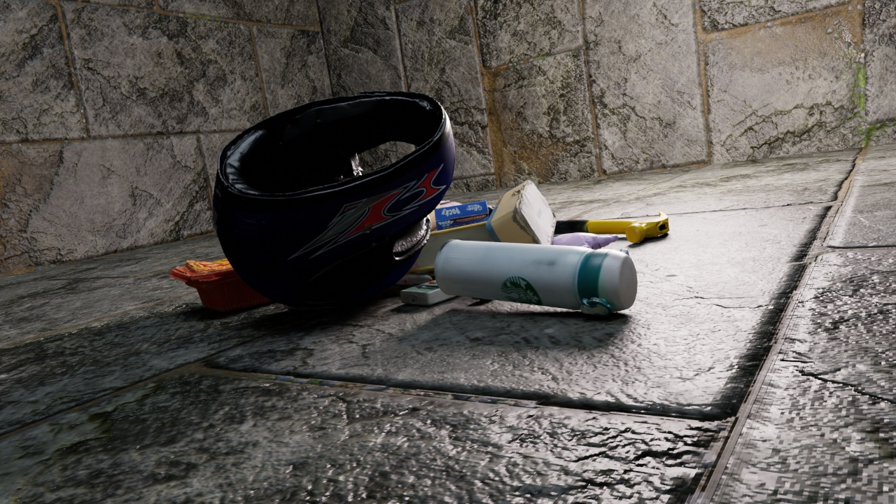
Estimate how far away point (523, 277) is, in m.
0.645
